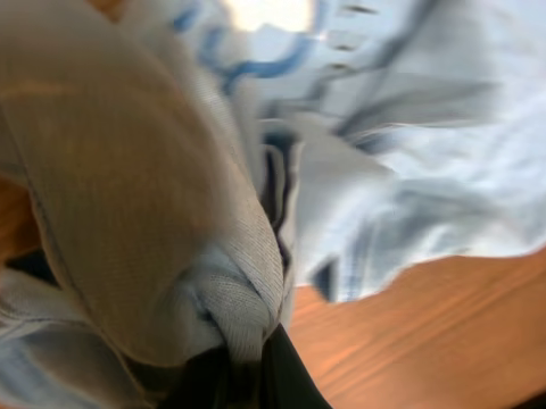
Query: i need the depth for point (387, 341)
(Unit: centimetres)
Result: About 31.9 cm.
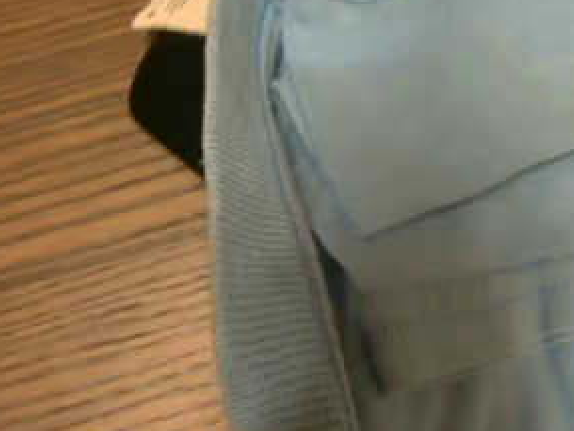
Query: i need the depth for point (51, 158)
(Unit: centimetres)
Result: About 17.4 cm.
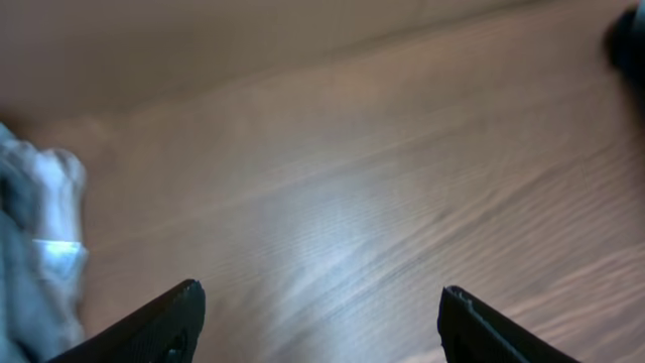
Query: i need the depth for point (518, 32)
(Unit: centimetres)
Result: About 50.6 cm.
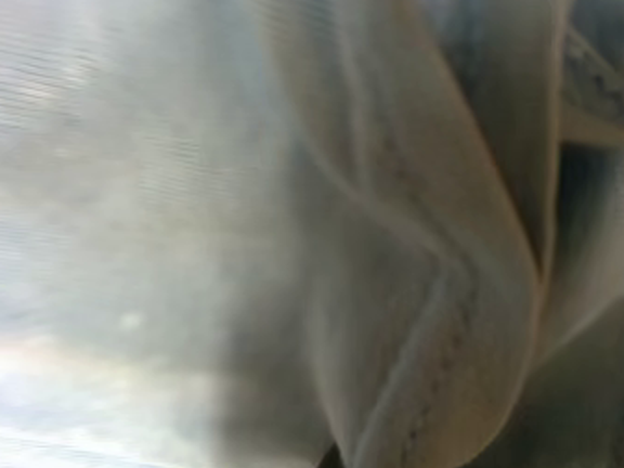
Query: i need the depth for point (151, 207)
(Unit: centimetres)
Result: About 9.4 cm.
